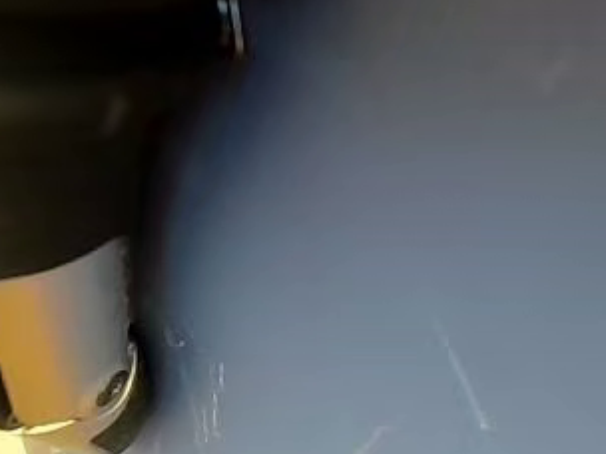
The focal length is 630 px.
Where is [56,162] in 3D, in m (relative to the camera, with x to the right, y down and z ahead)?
(-0.031, -0.008, 0.081)

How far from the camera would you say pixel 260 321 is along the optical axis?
102 mm

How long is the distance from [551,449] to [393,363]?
24 mm

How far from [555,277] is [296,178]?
0.036 m

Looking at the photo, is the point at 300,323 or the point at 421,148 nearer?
the point at 421,148

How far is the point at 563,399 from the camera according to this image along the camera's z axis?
83 mm

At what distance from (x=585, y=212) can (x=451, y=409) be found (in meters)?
0.036

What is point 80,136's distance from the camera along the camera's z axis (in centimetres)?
7.9

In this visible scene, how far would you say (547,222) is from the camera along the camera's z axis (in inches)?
2.94

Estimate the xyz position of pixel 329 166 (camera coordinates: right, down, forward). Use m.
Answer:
(0.004, -0.008, 0.084)

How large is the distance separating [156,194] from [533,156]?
2.28 inches

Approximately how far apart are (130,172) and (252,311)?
0.030m

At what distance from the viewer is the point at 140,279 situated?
11.1 centimetres

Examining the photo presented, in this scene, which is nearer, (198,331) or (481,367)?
(481,367)

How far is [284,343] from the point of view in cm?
10.1

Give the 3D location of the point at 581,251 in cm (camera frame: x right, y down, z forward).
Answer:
(3.3, 0.3, 7.5)

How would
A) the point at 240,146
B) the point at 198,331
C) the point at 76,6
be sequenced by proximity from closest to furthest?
1. the point at 76,6
2. the point at 240,146
3. the point at 198,331

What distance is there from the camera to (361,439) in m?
0.103

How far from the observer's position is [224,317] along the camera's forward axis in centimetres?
10.5

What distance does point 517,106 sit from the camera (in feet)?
0.233

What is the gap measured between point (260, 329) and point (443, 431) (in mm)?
32

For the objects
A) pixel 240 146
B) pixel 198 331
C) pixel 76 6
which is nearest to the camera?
pixel 76 6
